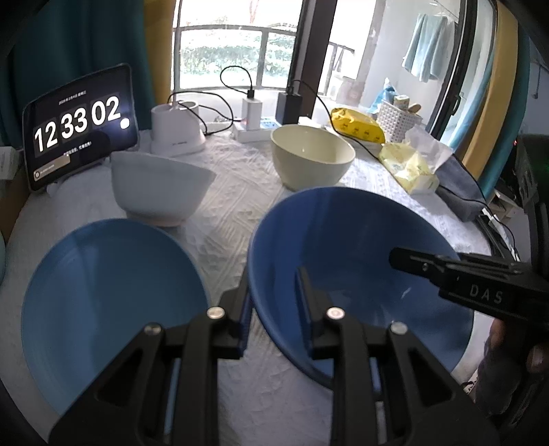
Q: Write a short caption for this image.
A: Grippers handling bowls by a window
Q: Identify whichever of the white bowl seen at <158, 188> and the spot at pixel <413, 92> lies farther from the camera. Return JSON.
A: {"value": "spot at pixel <413, 92>"}
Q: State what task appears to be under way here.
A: Handling a large blue bowl
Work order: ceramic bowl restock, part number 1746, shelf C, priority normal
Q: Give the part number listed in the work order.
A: 1746
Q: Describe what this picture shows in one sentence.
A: Black grippers work over a light tabletop holding large blue dishes, white bowls and a digital clock, with a bright window behind.
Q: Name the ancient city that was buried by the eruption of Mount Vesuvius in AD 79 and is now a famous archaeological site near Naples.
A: The city was Pompeii.
